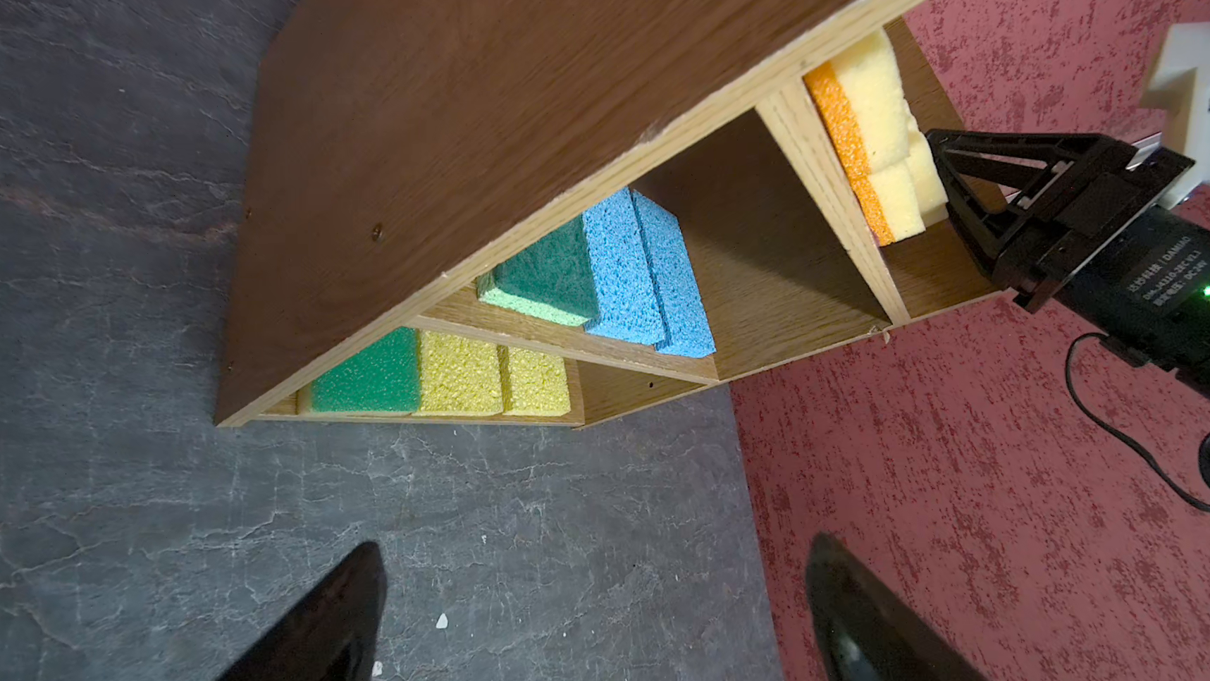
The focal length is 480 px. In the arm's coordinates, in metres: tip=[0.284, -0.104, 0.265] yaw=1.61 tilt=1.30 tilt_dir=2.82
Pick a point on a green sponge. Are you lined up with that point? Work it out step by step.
Green sponge: at (538, 285)
Spot straight below the gripper: (154, 641)
Offset right in the picture ≈ 0.041 m
Offset up in the picture ≈ 0.124 m
Picture right, in the arm's axes = (cos(yaw), sin(yaw)) = (cos(1.61), sin(1.61)) = (-0.039, 0.999)
Picture up, in the arm's axes = (-sin(yaw), cos(yaw)) = (-0.999, -0.039)
Move = offset right · picture right + offset up · picture up = 0.041 · (-0.039, 0.999) + 0.124 · (-0.999, -0.039) = (-0.125, 0.036) m
Goal = tip + move = (0.284, -0.104) + (-0.125, 0.036) = (0.159, -0.068) m
Length of the move = √((-0.125)² + 0.036²) = 0.130 m
Lined up (within 0.02 m)? 0.130 ≥ 0.02, so no
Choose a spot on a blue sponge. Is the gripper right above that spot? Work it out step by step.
Blue sponge: at (688, 340)
Spot straight below the gripper: (154, 641)
Offset right in the picture ≈ 0.201 m
Offset up in the picture ≈ 0.173 m
Picture right, in the arm's axes = (cos(yaw), sin(yaw)) = (cos(1.61), sin(1.61)) = (-0.039, 0.999)
Picture up, in the arm's axes = (-sin(yaw), cos(yaw)) = (-0.999, -0.039)
Move = offset right · picture right + offset up · picture up = 0.201 · (-0.039, 0.999) + 0.173 · (-0.999, -0.039) = (-0.181, 0.194) m
Goal = tip + move = (0.284, -0.104) + (-0.181, 0.194) = (0.103, 0.090) m
Length of the move = √((-0.181)² + 0.194²) = 0.265 m
Lined up (within 0.02 m)? 0.265 ≥ 0.02, so no
